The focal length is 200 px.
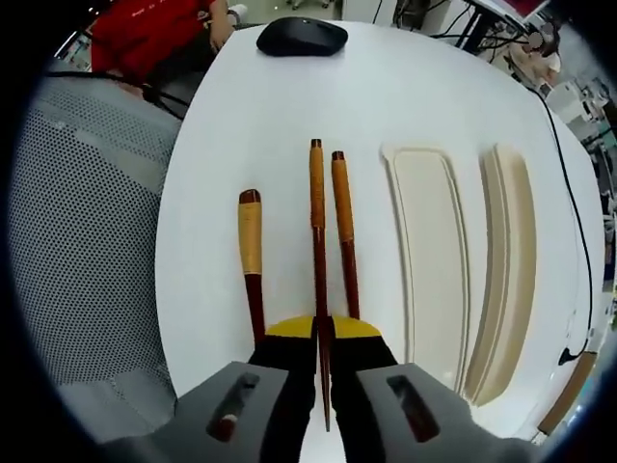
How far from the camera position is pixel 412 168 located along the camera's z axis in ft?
0.436

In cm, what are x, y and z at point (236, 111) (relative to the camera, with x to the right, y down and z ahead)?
(-7.1, -9.7, 14.6)

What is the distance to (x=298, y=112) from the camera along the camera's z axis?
14.3 centimetres

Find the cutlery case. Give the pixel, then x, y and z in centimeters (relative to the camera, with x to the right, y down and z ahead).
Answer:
[424, 260], at (7.0, 2.4, 12.2)

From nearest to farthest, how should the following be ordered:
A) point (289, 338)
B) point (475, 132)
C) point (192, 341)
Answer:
point (289, 338) → point (192, 341) → point (475, 132)

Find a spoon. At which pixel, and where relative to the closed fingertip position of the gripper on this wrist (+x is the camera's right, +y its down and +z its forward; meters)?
(253, 265), offset (-0.052, -0.030, -0.008)

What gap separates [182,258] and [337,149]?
0.139 meters

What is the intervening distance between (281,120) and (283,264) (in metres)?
0.108

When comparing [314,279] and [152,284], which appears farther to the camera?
[152,284]

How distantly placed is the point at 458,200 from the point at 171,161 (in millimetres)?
240

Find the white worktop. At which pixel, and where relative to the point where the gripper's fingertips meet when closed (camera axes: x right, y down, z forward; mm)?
(288,106), offset (-36, -151, 17)

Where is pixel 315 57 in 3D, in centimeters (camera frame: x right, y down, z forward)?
(-0.4, -16.9, 15.6)

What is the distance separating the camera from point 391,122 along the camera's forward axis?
0.460 feet

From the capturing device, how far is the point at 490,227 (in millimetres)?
123

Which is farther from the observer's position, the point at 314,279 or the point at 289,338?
the point at 314,279

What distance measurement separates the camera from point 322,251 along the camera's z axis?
0.123 meters

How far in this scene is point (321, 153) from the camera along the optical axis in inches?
5.22

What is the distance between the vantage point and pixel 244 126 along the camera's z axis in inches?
5.60

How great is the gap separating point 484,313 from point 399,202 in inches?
4.67

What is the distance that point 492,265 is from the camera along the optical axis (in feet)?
0.382
